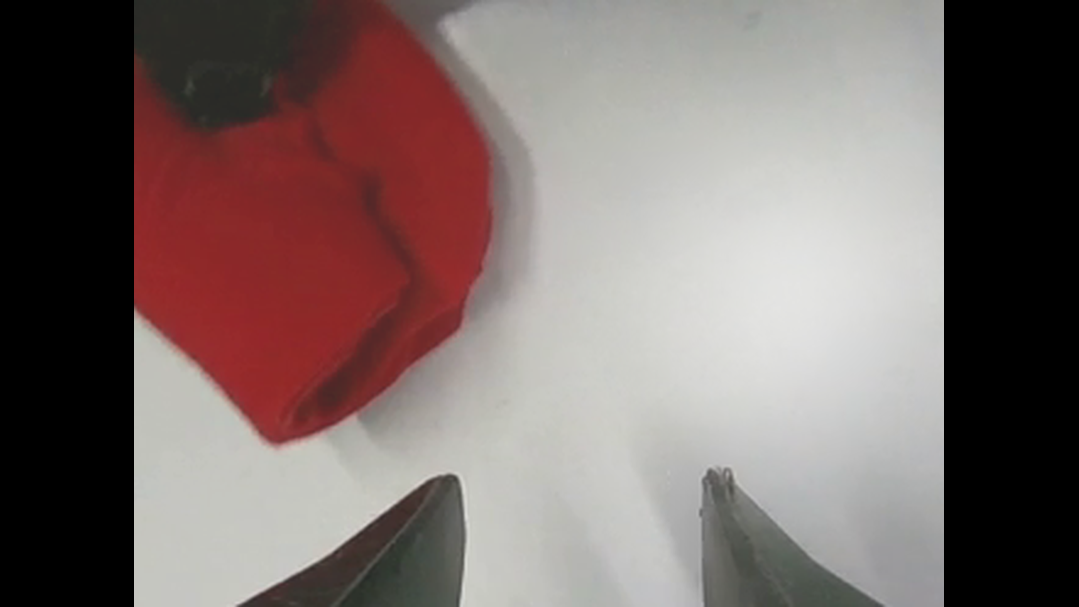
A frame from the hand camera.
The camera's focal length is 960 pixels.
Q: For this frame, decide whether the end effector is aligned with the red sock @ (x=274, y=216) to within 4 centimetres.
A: no
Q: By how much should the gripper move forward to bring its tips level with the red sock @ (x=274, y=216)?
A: 5.4 centimetres
